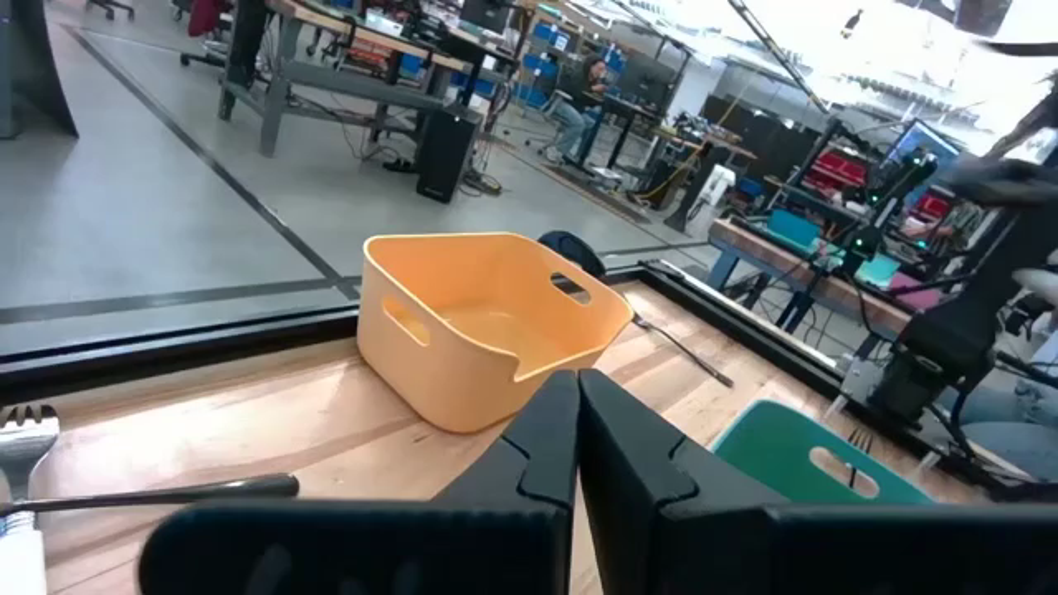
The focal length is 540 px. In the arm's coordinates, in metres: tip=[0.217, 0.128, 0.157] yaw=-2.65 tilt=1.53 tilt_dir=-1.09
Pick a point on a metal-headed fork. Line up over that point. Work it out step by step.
Metal-headed fork: pixel (30, 422)
Spot straight below the gripper: below the picture
Gap right in the picture ≈ -0.189 m
Gap up in the picture ≈ 0.102 m
Picture right, in the arm's axes = (cos(yaw), sin(yaw)) = (cos(-2.65), sin(-2.65)) = (-0.882, -0.472)
Picture up, in the arm's axes = (-sin(yaw), cos(yaw)) = (0.472, -0.882)
Move = gap right × picture right + gap up × picture up = -0.189 × (-0.882, -0.472) + 0.102 × (0.472, -0.882) = (0.215, -0.001) m
New position = tip + move = (0.217, 0.128) + (0.215, -0.001) = (0.432, 0.127) m
Distance to move = √(0.215² + (-0.001)²) = 0.215 m
Lined up to begin with (within 0.02 m)? 0.215 ≥ 0.02, so no
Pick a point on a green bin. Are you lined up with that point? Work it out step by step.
Green bin: pixel (766, 445)
Spot straight below the gripper: below the picture
Gap right in the picture ≈ 0.213 m
Gap up in the picture ≈ 0.224 m
Picture right, in the arm's axes = (cos(yaw), sin(yaw)) = (cos(-2.65), sin(-2.65)) = (-0.882, -0.472)
Picture up, in the arm's axes = (-sin(yaw), cos(yaw)) = (0.472, -0.882)
Move = gap right × picture right + gap up × picture up = 0.213 × (-0.882, -0.472) + 0.224 × (0.472, -0.882) = (-0.082, -0.298) m
New position = tip + move = (0.217, 0.128) + (-0.082, -0.298) = (0.135, -0.170) m
Distance to move = √((-0.082)² + (-0.298)²) = 0.309 m
Lined up (within 0.02 m)? 0.309 ≥ 0.02, so no
